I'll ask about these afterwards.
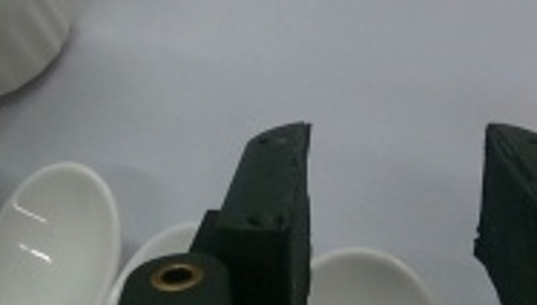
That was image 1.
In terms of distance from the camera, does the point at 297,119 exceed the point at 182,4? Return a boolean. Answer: False
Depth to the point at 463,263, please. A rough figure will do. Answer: 157 millimetres
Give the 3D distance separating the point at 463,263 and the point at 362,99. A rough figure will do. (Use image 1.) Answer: 63 millimetres
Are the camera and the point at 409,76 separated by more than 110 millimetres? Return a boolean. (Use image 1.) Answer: True
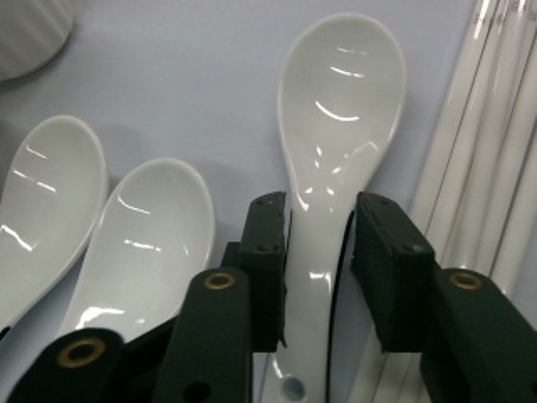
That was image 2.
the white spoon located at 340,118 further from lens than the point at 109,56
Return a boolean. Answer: False
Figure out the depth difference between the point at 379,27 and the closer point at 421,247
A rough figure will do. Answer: 48 millimetres
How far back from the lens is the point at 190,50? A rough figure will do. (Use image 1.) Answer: 231 millimetres
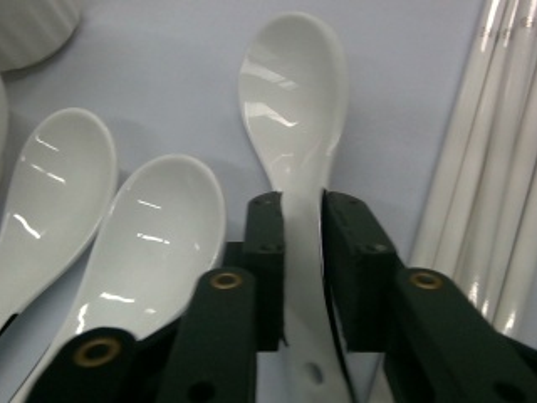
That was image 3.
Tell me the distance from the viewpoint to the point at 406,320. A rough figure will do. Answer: 63 millimetres
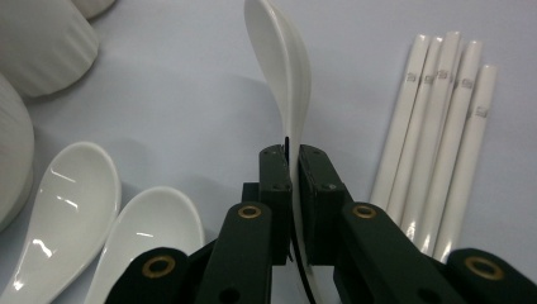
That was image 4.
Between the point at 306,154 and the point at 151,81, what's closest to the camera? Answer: The point at 306,154
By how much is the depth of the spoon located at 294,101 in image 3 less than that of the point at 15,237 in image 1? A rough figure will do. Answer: 57 millimetres
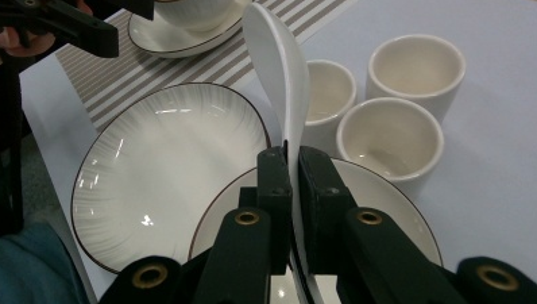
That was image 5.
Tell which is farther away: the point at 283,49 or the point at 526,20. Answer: The point at 526,20
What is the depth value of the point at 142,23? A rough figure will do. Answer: 405 millimetres
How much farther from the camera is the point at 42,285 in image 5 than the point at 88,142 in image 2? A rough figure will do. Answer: 144 millimetres
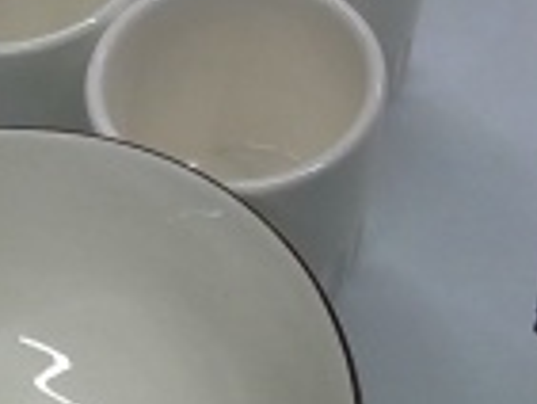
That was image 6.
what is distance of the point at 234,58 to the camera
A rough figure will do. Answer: 206 millimetres
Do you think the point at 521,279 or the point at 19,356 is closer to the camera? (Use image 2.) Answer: The point at 521,279
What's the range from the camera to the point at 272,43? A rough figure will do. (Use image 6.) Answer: 200 millimetres
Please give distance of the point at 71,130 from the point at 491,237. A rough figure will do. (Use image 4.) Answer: 211 millimetres
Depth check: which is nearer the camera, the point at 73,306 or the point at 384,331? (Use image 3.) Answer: The point at 384,331
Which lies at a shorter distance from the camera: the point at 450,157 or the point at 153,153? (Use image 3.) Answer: The point at 450,157
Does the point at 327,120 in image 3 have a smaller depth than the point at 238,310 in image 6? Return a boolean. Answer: True
